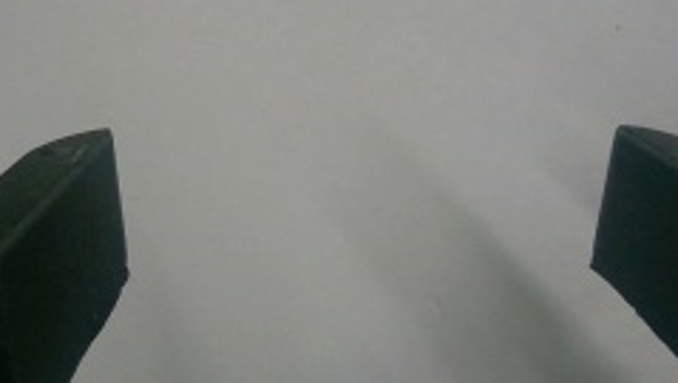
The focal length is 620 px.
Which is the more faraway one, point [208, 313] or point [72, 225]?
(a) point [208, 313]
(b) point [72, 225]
a
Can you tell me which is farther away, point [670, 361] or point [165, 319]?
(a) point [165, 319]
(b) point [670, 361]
a
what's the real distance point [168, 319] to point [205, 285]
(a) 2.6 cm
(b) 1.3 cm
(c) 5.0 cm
b
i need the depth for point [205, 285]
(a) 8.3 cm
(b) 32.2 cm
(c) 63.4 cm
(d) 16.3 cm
d
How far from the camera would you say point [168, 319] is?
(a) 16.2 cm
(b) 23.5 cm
a
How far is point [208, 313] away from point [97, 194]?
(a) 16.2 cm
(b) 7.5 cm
b
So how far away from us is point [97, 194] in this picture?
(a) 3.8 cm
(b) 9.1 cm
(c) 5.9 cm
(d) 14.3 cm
b
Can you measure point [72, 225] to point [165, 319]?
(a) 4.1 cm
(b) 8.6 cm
b
